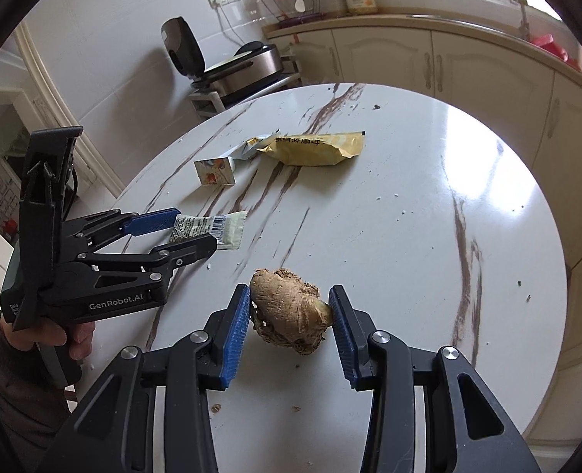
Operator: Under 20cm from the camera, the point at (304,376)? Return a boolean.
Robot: True
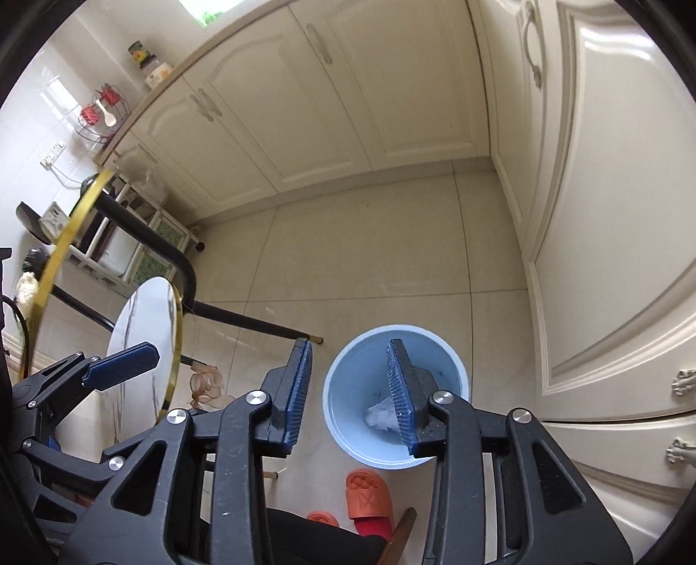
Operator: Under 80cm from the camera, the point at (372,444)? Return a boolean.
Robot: True
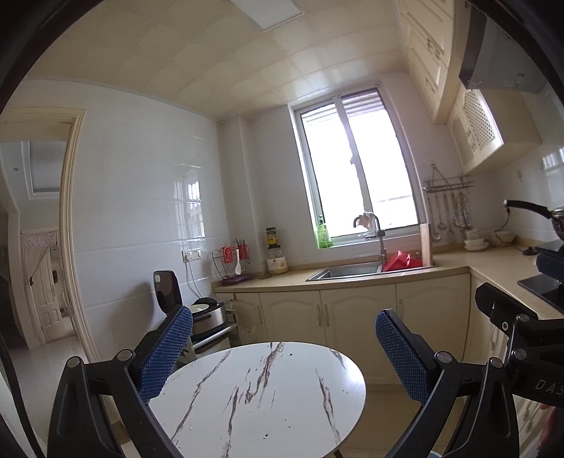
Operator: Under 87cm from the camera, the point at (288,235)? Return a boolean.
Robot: False
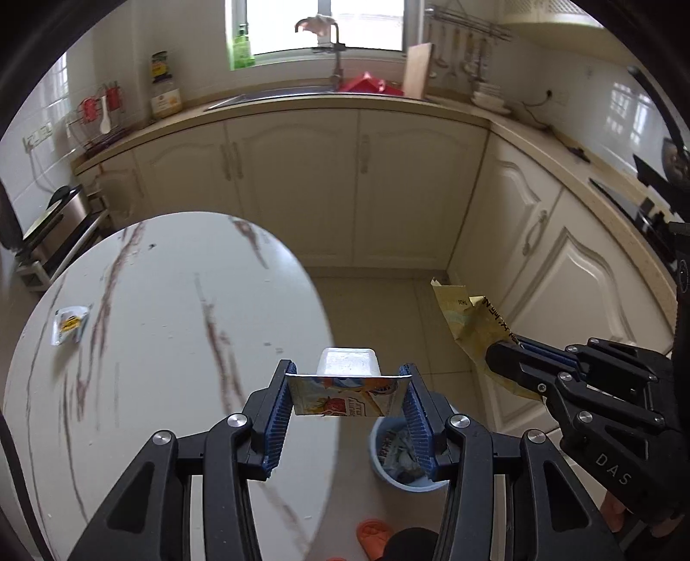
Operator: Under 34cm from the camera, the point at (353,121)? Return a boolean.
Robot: False
